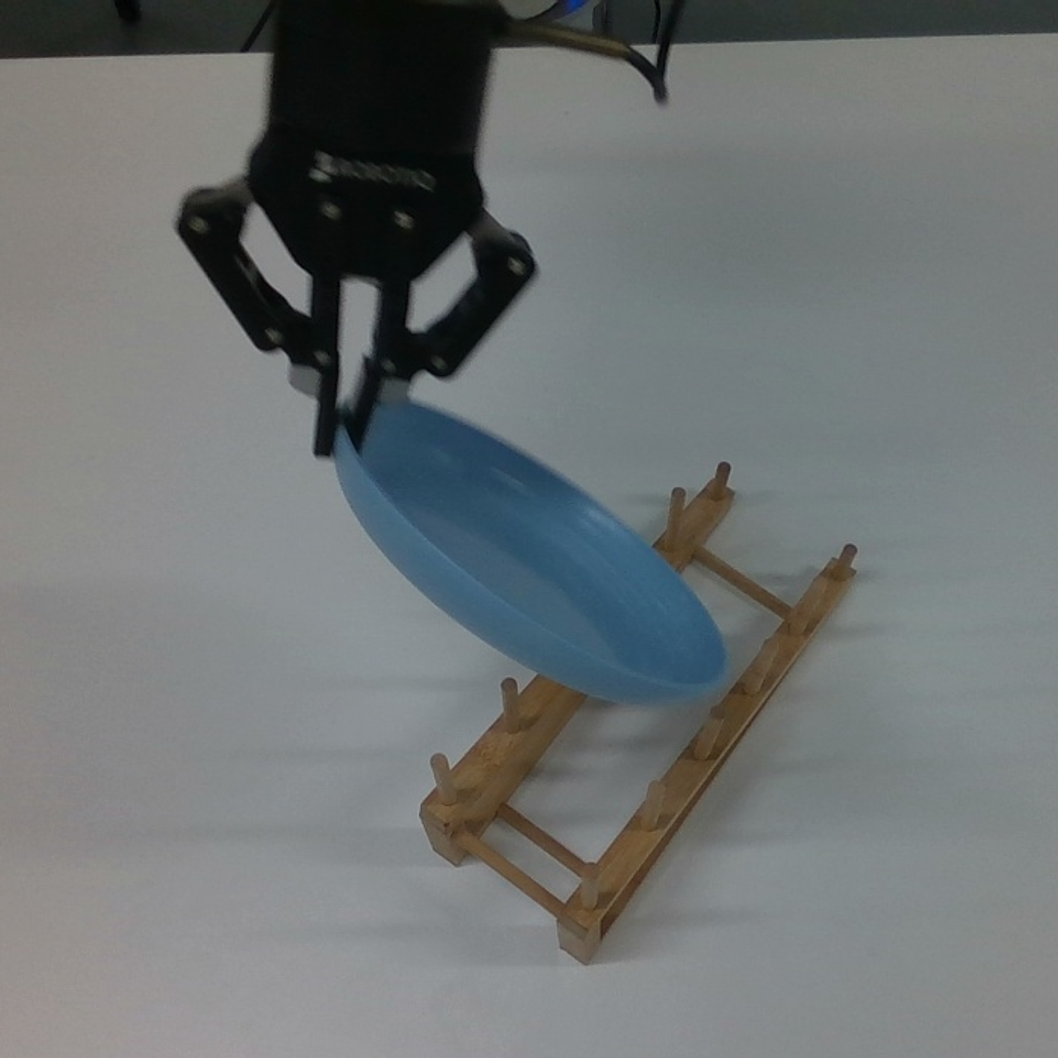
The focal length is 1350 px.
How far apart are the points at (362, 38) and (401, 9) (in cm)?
1.5
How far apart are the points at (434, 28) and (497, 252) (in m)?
0.091
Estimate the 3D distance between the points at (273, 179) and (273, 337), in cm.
5.7
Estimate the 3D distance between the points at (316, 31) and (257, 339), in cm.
11.4
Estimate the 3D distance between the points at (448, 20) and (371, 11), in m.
0.025
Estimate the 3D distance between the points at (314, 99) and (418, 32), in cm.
4.0
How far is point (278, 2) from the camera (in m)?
0.436
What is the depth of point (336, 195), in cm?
46.7
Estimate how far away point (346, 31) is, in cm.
42.4
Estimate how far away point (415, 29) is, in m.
0.427
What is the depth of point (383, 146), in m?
0.442
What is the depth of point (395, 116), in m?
0.438
